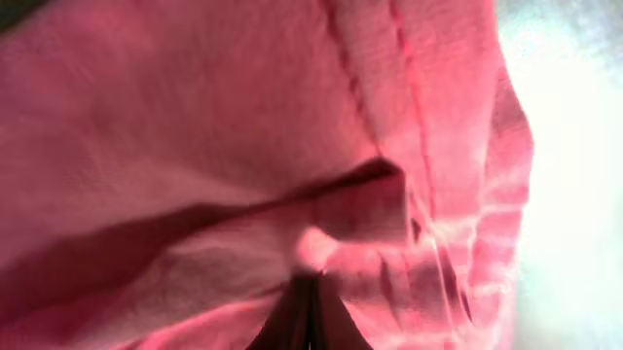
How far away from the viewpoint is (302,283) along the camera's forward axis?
8.4 centimetres

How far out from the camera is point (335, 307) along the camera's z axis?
0.231 feet

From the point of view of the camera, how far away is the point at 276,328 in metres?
0.06

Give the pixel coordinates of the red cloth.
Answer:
(195, 146)

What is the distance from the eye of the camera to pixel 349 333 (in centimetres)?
6.0
